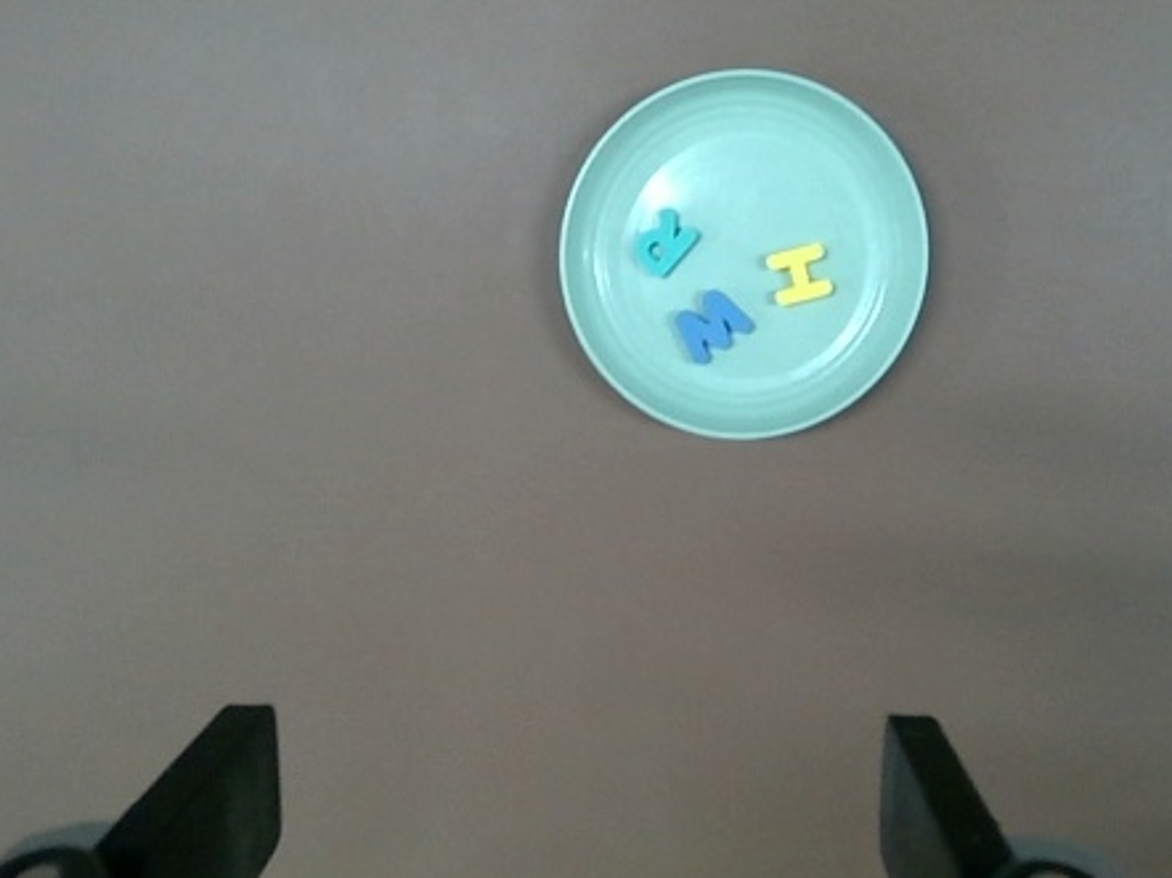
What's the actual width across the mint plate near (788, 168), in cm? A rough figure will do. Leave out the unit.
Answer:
20
